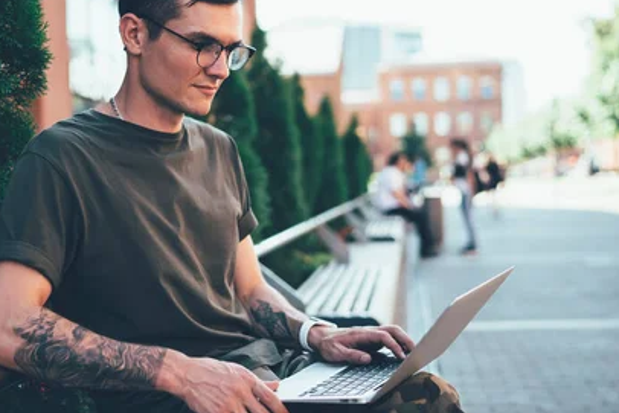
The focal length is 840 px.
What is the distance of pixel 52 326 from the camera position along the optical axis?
74.1 inches

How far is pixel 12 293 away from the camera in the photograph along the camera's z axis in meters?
1.85

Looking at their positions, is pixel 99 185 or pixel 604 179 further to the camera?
pixel 604 179

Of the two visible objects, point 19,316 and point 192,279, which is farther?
point 192,279

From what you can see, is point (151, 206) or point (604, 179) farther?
point (604, 179)

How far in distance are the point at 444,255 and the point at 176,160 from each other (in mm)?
12703

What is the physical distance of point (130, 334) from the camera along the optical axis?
7.01 ft

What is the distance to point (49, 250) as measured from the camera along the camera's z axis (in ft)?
6.27

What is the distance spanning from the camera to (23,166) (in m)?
2.01

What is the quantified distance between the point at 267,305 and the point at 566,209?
83.1ft

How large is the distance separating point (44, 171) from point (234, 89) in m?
6.20

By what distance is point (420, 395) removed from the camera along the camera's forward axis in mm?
2073

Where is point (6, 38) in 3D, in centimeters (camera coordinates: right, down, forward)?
(-90, -50, 247)

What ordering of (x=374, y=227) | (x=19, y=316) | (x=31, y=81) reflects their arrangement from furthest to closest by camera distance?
(x=374, y=227)
(x=31, y=81)
(x=19, y=316)

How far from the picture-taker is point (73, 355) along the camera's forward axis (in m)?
1.90

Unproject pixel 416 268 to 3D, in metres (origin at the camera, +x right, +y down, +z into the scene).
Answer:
(1.62, 0.94, 12.78)

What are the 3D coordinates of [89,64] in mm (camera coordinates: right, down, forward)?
(-3686, -2372, 13926)

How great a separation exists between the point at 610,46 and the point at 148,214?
203ft

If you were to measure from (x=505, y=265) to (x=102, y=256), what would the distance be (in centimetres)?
1108

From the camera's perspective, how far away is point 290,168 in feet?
33.5

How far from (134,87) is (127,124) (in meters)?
0.15

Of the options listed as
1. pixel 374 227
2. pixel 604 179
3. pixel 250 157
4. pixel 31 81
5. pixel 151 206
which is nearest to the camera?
pixel 151 206

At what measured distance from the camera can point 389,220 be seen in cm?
1369
